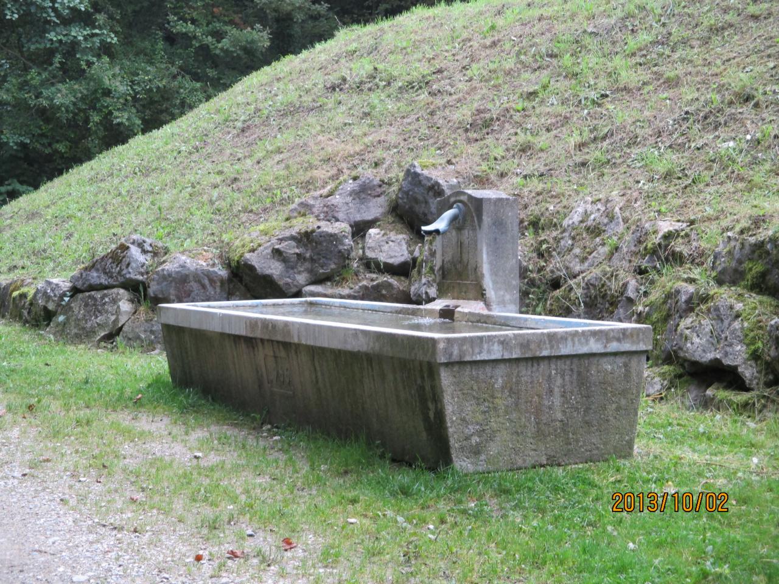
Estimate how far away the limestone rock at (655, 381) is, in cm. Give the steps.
Edge pixels: (653, 368), (653, 397)
Physical size ≈ 24.6 cm
Size in pixels = 397 - 368 = 29 px
Focal length ≈ 870 px
Depth = focal length × physical size / size in pixels = 870 × 24.6 / 29 = 738.0 cm
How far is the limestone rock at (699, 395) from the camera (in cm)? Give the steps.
Edge pixels: (703, 379), (692, 407)
Physical size ≈ 24.7 cm
Size in pixels = √((703 - 692)² + (407 - 379)²) = 30 px
Depth = focal length × physical size / size in pixels = 870 × 24.7 / 30 = 716.3 cm
